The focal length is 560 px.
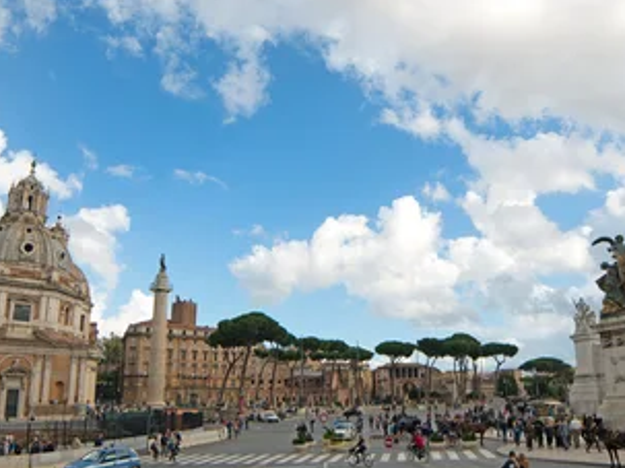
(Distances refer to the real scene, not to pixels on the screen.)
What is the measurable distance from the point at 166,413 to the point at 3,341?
27.7m

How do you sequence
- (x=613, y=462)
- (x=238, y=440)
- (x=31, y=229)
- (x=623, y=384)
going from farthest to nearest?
(x=31, y=229) → (x=238, y=440) → (x=623, y=384) → (x=613, y=462)

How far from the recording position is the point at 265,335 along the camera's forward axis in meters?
73.1

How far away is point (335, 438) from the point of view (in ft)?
107

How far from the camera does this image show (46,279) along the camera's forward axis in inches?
2726

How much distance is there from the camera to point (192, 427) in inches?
1841

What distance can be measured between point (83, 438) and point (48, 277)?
35261mm

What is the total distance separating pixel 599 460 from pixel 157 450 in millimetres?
22857

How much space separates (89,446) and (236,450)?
886 cm

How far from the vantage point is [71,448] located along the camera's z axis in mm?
32237

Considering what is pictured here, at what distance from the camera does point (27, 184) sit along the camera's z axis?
3103 inches

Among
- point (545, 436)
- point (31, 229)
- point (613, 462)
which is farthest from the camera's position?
point (31, 229)

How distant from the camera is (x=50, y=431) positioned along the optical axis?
41716 millimetres

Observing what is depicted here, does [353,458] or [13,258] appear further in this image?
[13,258]

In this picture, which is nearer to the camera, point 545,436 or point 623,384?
point 623,384

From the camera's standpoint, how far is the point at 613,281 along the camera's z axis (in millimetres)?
23532

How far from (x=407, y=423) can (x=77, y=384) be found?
4127 centimetres

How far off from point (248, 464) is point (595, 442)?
50.5 ft

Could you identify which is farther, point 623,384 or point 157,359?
point 157,359

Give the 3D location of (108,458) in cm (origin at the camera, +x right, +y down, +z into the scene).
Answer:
(-856, 945, 2326)

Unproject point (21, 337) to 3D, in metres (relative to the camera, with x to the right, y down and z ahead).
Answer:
(-31.97, 11.45, 61.39)

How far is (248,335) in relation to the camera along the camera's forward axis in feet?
239

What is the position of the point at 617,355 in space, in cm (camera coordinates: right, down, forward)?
(1237, 498, 2263)
